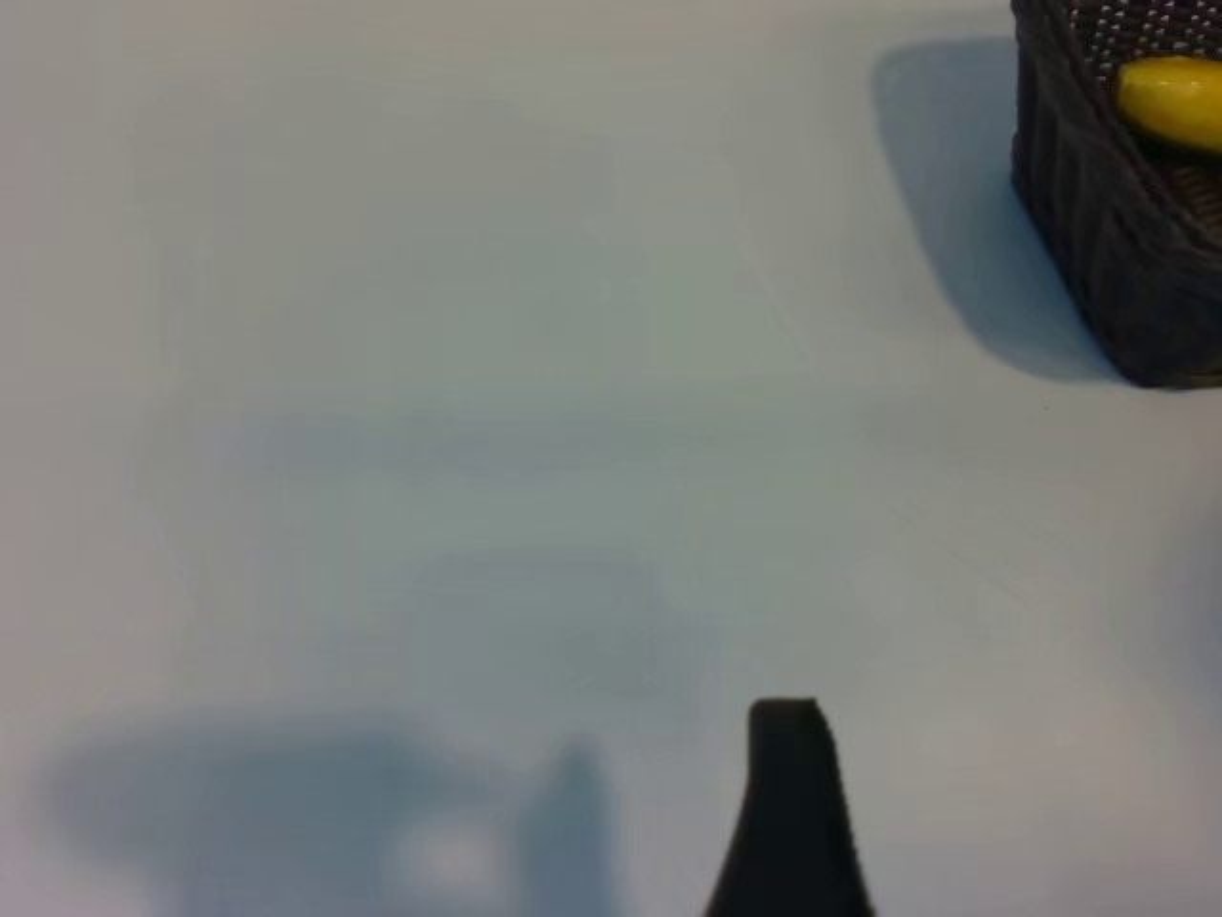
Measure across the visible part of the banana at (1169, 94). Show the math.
Physical size: about 3.3 cm
Opposite edges: (1169, 56), (1169, 142)
Size in pixels = 142 - 56 = 86 px
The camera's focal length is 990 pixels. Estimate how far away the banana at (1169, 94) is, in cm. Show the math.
Depth = focal length * physical size / size in pixels = 990 * 3.3 / 86 = 38.0 cm
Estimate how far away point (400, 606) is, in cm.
29.5
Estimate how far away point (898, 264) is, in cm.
38.3
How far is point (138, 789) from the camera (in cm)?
26.2
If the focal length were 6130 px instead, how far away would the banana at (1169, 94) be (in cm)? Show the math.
Depth = focal length * physical size / size in pixels = 6130 * 3.3 / 86 = 235.2 cm
